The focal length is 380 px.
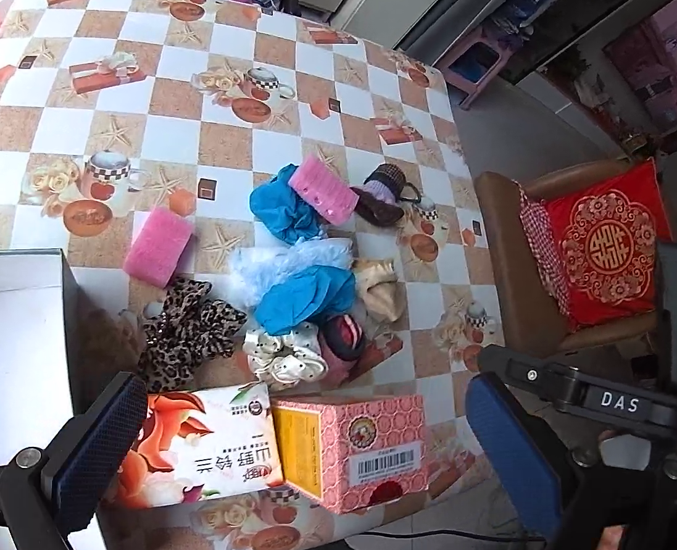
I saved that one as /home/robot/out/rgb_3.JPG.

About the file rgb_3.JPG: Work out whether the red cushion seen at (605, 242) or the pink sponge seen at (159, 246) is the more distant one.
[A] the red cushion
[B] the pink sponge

A

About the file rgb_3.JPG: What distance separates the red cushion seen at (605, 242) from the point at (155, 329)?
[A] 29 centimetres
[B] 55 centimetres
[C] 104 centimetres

C

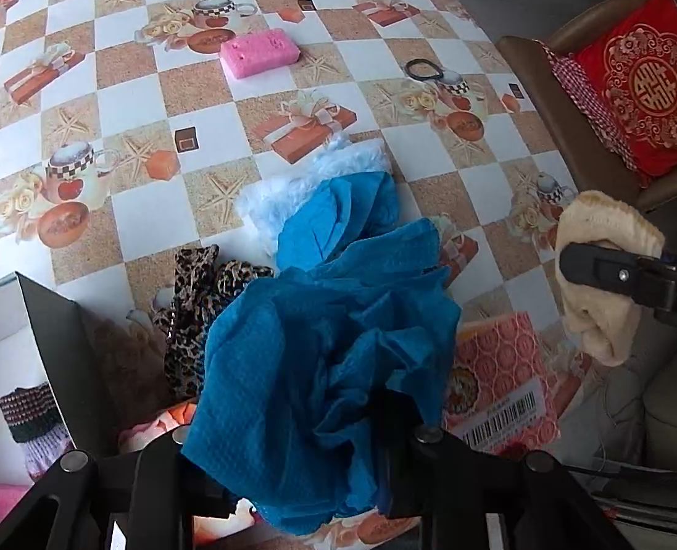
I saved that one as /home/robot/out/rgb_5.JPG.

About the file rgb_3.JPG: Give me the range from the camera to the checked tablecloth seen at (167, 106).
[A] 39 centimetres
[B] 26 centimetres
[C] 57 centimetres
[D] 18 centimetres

A

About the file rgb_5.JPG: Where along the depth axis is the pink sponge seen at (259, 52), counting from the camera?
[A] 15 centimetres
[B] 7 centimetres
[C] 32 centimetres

C

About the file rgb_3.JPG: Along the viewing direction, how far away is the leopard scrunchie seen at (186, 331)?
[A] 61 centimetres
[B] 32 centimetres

B

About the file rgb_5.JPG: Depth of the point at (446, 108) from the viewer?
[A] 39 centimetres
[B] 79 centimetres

A

